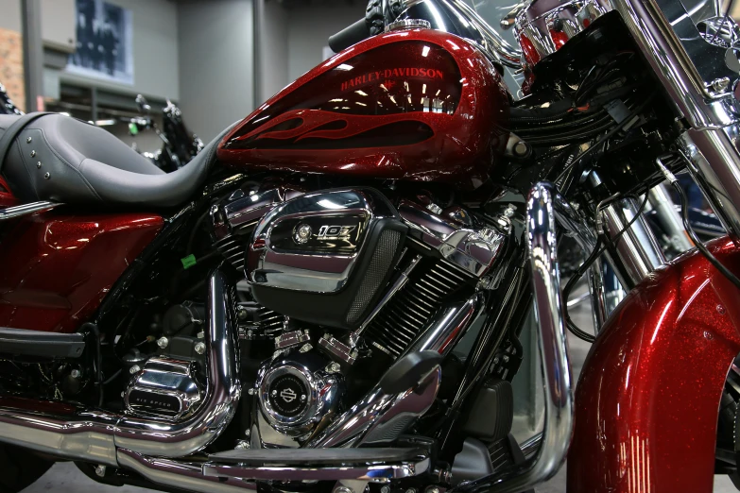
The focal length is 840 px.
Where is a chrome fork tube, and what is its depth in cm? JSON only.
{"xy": [632, 242], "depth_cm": 132.0}
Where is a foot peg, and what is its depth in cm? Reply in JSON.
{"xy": [318, 465], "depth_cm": 112.0}
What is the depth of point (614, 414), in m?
1.05
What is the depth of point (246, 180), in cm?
131.3
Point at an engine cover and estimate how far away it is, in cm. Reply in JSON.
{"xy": [325, 256], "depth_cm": 115.9}
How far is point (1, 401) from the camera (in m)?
1.38
